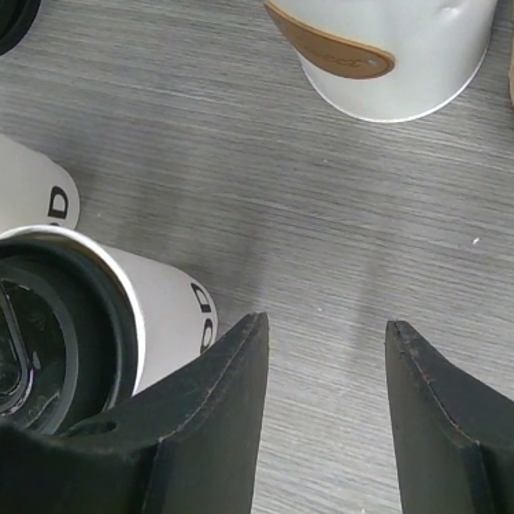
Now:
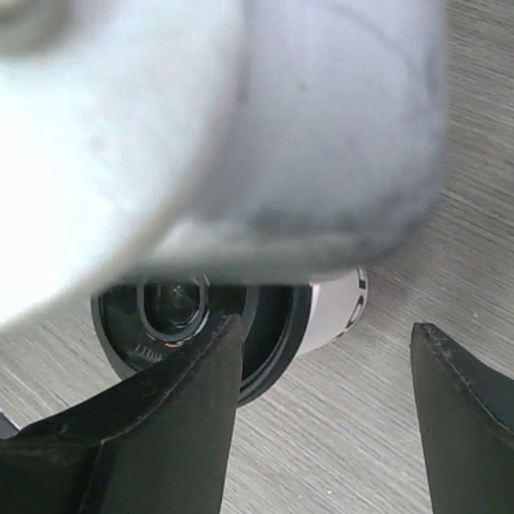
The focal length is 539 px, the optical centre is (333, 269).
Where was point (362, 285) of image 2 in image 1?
[206, 309]
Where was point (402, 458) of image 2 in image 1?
[287, 459]
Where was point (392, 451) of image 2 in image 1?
[277, 456]
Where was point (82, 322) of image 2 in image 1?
out of view
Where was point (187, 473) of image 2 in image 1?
on the gripper
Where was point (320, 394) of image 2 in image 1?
hidden
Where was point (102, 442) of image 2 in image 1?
on the gripper
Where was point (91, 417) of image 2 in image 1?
on the gripper
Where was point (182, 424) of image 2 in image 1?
on the gripper
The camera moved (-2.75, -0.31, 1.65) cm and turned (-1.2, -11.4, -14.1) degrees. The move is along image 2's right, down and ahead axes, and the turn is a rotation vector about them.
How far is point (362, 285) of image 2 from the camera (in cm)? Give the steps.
In image 1: (206, 309)
Lens distortion: small
With the camera's turn undone = (206, 309) rotated by (1.2, 11.4, 14.1) degrees = (310, 279)
Disparity in x = 310 − 362 = -52 px
Pixels from centre = 310 − 333 = -23 px
Depth = (focal length × move right − pixels from centre × move ahead) ÷ disparity = (539 × (-2.75) − (-23) × 1.65) ÷ (-52) = (-1482.25 − (-37.95)) ÷ (-52) = -1444.3 ÷ (-52) = 27.8 cm
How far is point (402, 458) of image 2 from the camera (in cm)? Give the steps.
In image 1: (287, 459)
Lens distortion: small
With the camera's turn undone = (287, 459) rotated by (1.2, 11.4, 14.1) degrees = (350, 442)
Disparity in x = 350 − 402 = -52 px
Pixels from centre = 350 − 333 = 17 px
Depth = (focal length × move right − pixels from centre × move ahead) ÷ disparity = (539 × (-2.75) − 17 × 1.65) ÷ (-52) = (-1482.25 − 28.05) ÷ (-52) = -1510.3 ÷ (-52) = 29.0 cm
